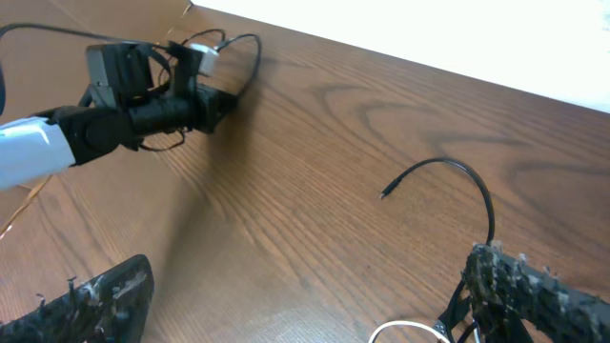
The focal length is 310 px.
Q1. In terms of distance from the camera, does the point at (x=482, y=158) exceed the point at (x=264, y=270)? Answer in JSON.
A1. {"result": false}

Q2. Are the camera and the point at (x=259, y=171) separated by more than 80 cm? Answer in JSON.
A2. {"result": false}

Q3. Say the depth of the point at (x=243, y=20). (Unit: centimeters) Answer in JSON.
A3. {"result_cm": 67.4}

Q4. Please compare the point at (x=91, y=137) and the point at (x=305, y=191) and say which is nearer to the camera. Answer in JSON.
A4. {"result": "point at (x=91, y=137)"}

Q5. Along the viewing direction, how far away is the point at (x=374, y=151) in centimeters? Answer in JSON.
A5. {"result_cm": 42.6}

